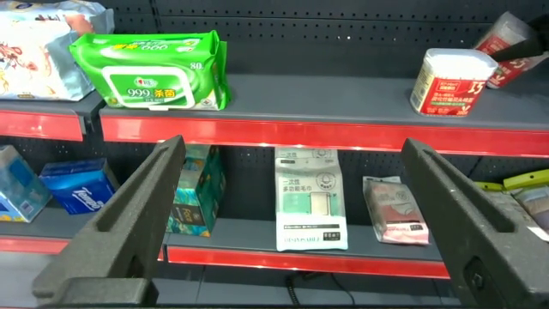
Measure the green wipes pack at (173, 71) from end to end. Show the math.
Actual size ≈ 18.6 cm
Edges: (86, 73), (224, 70)
Size in pixels = √((224 − 86)² + (73 − 70)²) = 138 px
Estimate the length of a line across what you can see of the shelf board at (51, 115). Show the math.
Actual size ≈ 5.8 cm
Edges: (50, 101), (53, 138)
Size in pixels = √((53 − 50)² + (138 − 101)²) = 37 px
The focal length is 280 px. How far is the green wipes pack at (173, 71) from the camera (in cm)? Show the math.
Distance from the camera = focal length × actual size ÷ size in pixels = 280 × 18.6 ÷ 138 = 37.7 cm
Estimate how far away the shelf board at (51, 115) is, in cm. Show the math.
Distance from the camera = focal length × actual size ÷ size in pixels = 280 × 5.8 ÷ 37 = 43.9 cm
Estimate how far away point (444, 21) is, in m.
0.59
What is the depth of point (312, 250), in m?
0.68
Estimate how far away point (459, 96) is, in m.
0.40
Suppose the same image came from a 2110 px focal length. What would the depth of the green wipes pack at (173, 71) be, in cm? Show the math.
Distance from the camera = focal length × actual size ÷ size in pixels = 2110 × 18.6 ÷ 138 = 284.4 cm
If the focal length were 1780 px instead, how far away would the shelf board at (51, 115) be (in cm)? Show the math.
Distance from the camera = focal length × actual size ÷ size in pixels = 1780 × 5.8 ÷ 37 = 279.0 cm
